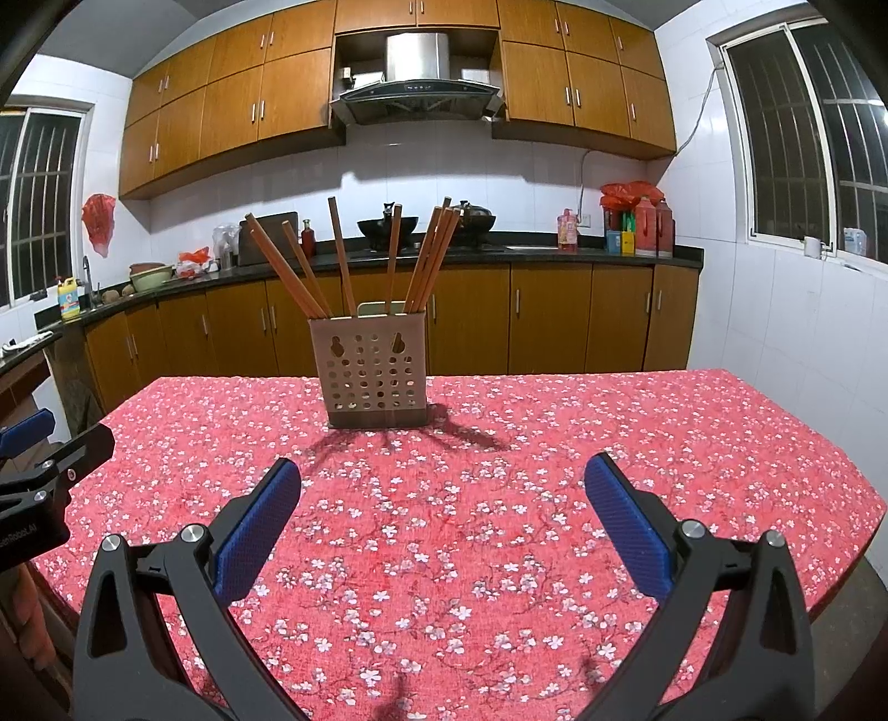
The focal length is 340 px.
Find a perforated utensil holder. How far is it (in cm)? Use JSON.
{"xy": [371, 356], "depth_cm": 38.5}
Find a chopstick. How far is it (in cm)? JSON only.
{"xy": [319, 299], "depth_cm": 35.4}
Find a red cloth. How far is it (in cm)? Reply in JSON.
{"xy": [445, 574], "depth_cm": 21.9}
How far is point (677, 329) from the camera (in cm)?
163.4
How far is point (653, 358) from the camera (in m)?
1.689
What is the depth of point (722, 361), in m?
1.405
